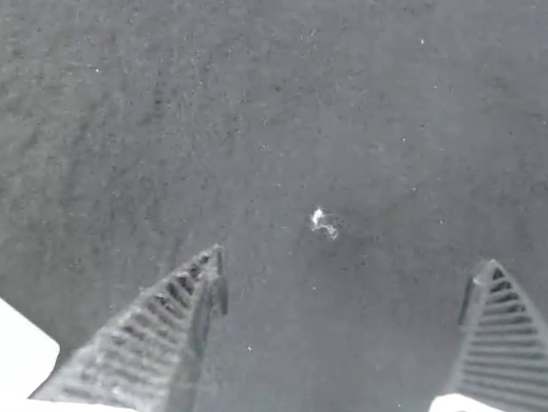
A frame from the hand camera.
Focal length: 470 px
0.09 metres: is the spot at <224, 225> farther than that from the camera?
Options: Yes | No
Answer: Yes
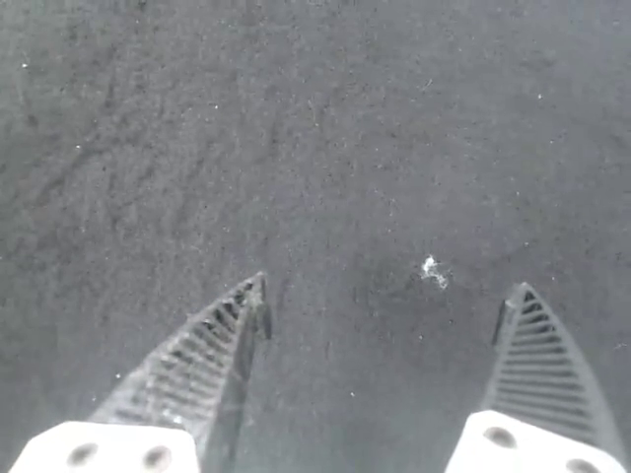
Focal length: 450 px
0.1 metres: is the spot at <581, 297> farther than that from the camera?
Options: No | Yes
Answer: Yes
